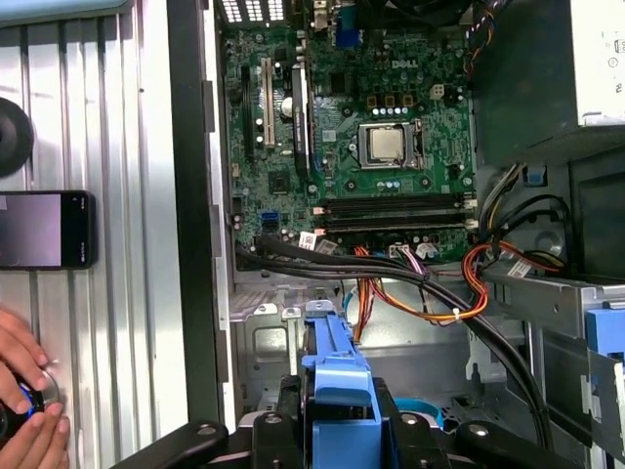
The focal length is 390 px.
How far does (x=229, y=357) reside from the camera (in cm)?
23.7

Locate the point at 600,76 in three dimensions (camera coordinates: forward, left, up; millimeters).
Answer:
(251, -189, 107)

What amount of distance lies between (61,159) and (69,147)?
16 millimetres

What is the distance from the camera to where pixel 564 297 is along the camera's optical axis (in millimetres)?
262

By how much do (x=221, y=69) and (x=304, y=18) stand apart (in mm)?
95

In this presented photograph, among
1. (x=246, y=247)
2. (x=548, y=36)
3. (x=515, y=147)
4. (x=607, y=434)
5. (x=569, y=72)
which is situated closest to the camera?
(x=607, y=434)

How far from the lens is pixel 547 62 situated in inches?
11.00

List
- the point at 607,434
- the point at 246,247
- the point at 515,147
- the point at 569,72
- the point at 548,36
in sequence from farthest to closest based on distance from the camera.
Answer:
the point at 246,247 > the point at 515,147 > the point at 548,36 > the point at 569,72 > the point at 607,434

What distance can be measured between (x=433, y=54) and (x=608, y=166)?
0.195 metres

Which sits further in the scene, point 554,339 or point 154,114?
point 154,114

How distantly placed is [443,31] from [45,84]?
1.365ft

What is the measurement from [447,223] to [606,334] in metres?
0.172

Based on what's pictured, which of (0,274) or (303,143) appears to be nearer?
(303,143)

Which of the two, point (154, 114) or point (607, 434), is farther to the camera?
point (154, 114)

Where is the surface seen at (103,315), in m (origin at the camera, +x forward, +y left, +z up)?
(0.399, 0.218, -0.079)

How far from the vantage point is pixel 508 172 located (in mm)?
381

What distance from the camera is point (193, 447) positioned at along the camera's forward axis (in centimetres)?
9.5

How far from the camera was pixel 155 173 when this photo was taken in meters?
0.402

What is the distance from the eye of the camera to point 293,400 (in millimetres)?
127

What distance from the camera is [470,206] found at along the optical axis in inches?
14.93

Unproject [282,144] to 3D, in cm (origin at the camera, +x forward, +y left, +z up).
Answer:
(38.7, 3.0, 9.5)

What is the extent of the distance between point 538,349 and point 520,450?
0.236 metres

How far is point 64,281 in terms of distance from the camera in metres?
0.397
